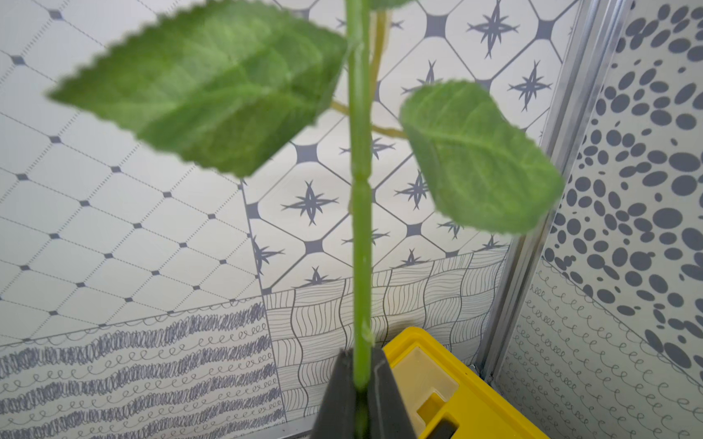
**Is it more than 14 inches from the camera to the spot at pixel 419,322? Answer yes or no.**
Yes

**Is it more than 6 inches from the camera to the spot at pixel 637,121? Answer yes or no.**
Yes

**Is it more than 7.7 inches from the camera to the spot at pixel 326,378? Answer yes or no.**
Yes

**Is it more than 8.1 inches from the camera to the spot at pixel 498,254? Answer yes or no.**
Yes

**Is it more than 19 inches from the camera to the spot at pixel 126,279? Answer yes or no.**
No

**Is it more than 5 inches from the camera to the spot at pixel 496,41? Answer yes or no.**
Yes

